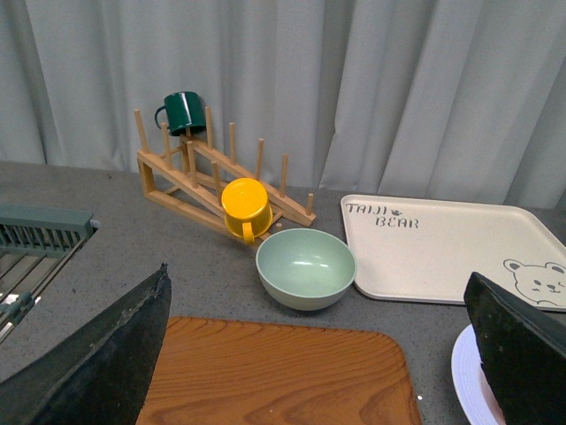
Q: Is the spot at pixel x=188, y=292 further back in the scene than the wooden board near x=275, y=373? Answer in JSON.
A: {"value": true}
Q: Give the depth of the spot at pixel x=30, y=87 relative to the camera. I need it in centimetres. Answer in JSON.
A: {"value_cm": 70.1}
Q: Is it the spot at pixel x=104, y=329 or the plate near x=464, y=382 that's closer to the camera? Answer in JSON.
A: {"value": "spot at pixel x=104, y=329"}
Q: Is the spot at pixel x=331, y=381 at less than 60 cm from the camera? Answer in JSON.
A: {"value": true}
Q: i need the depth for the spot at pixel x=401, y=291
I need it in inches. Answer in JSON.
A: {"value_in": 20.2}
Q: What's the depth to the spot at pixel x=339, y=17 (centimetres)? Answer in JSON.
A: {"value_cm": 58.9}
